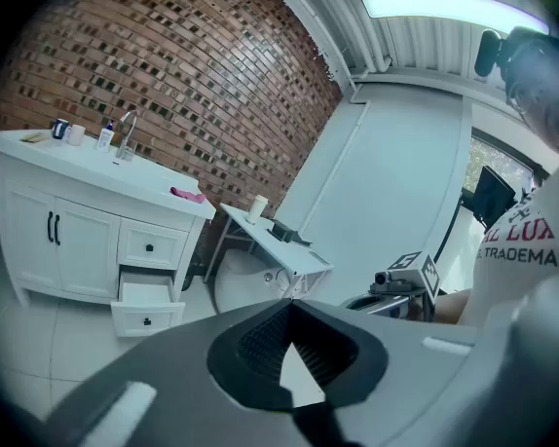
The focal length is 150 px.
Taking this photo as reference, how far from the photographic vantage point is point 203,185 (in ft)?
3.678

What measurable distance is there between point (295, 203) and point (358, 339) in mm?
1604

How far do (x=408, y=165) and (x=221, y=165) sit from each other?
1648mm

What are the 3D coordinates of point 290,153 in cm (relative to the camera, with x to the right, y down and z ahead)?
(11.8, -78.0, 153.9)

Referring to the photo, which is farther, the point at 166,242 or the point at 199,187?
the point at 199,187

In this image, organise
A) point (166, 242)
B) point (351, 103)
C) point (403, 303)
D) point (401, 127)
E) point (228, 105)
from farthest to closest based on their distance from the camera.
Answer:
point (351, 103), point (401, 127), point (228, 105), point (166, 242), point (403, 303)

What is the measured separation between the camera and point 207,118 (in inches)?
36.30

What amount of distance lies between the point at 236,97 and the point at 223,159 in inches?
20.49

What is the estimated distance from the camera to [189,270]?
1.116 meters

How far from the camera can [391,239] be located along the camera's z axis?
976mm

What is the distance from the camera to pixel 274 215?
1748 mm

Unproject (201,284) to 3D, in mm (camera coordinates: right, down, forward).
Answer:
(-730, 562, 1221)

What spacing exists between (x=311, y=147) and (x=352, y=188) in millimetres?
794

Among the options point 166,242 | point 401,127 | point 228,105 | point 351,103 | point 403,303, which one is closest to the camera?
point 403,303

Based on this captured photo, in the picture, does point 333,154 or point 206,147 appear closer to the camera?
point 206,147

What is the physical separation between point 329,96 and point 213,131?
61.97 inches

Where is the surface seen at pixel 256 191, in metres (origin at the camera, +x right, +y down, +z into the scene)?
(-0.234, -0.328, 1.475)

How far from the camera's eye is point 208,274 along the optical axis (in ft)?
4.255

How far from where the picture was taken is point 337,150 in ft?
4.859

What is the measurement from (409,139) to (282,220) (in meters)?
1.593

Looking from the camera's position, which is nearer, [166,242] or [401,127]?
[166,242]

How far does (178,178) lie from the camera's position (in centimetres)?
95.3

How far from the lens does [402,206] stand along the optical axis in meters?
0.977
